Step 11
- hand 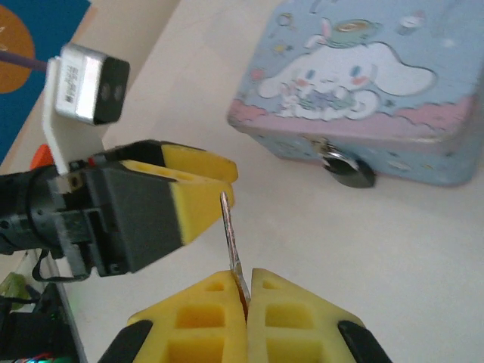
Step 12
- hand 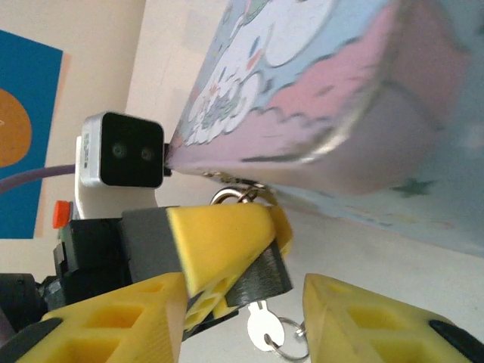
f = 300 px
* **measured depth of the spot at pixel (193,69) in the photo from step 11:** 0.493 meters
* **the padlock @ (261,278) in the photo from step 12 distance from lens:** 0.115 meters
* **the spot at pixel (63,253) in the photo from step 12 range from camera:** 0.131 meters
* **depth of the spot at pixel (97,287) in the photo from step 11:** 0.440 meters
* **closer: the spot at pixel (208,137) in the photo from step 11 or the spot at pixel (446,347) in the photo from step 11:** the spot at pixel (446,347) in the photo from step 11
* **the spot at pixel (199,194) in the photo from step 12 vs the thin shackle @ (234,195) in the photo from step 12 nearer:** the thin shackle @ (234,195) in the photo from step 12
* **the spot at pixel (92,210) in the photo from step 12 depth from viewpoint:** 0.157 meters
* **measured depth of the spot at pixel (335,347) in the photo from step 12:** 0.063 meters
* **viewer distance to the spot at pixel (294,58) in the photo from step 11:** 0.232 meters
